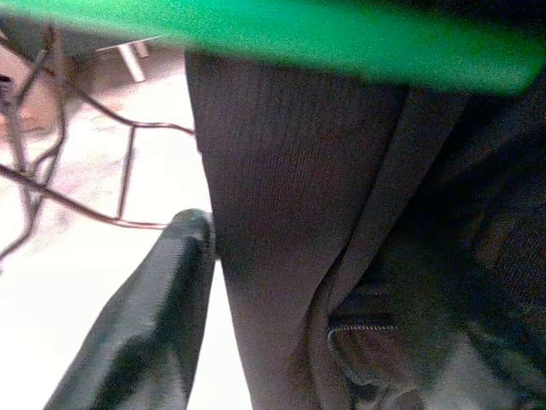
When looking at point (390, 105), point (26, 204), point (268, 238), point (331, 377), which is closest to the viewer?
point (390, 105)

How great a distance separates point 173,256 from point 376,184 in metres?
0.044

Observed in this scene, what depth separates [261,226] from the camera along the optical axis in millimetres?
81

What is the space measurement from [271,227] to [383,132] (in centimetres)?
3.2

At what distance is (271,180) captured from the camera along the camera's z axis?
0.235 ft

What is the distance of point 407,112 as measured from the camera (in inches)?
2.45

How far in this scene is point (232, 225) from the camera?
82 millimetres

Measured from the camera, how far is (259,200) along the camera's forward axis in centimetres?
7.5

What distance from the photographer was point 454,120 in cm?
6.5

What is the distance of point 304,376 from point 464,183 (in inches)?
3.72

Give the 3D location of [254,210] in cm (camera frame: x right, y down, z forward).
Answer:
(-0.5, 0.1, 7.8)

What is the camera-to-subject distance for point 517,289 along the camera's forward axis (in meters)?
0.075

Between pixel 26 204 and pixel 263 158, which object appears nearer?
pixel 263 158

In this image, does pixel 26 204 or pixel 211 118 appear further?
pixel 26 204

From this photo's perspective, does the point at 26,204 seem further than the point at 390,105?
Yes

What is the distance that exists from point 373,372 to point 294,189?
0.069 meters

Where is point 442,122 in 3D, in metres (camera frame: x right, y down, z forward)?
(0.031, -0.015, 0.064)

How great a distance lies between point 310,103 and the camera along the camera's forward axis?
62 millimetres

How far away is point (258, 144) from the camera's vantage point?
6.7cm

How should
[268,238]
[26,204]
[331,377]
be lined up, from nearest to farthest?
[268,238] < [331,377] < [26,204]

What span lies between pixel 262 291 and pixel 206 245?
0.028m

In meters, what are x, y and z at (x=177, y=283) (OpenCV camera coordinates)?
(-0.019, 0.015, 0.064)
